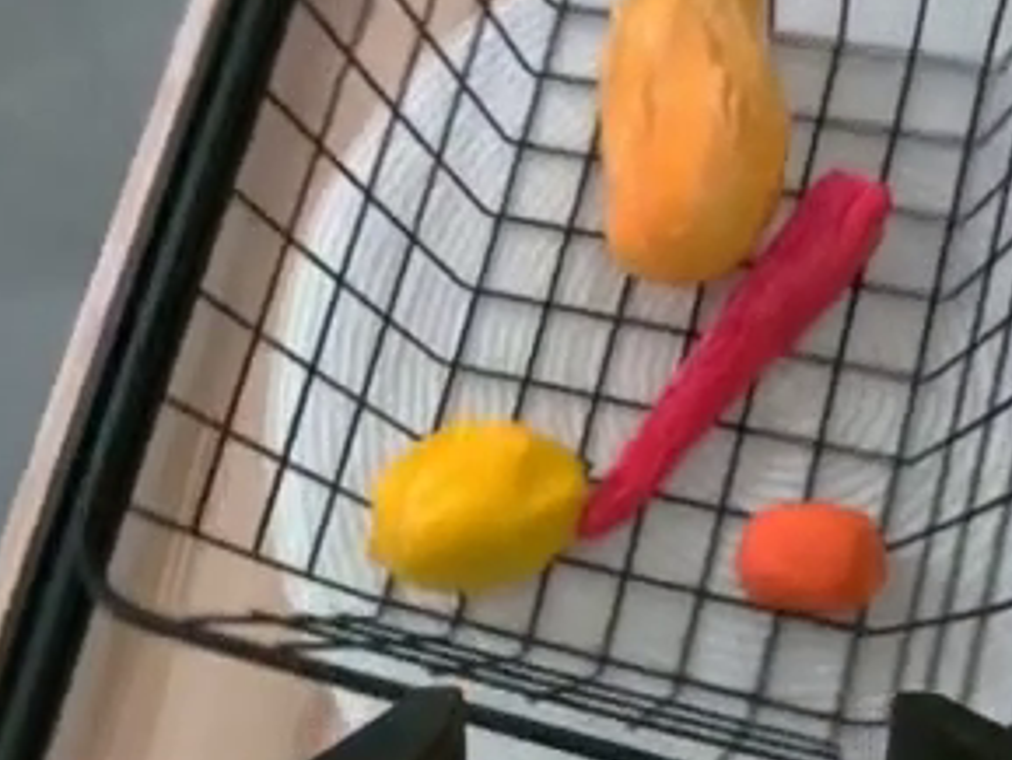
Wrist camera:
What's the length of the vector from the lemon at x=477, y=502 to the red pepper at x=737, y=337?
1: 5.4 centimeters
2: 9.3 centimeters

2: 9.3 centimeters

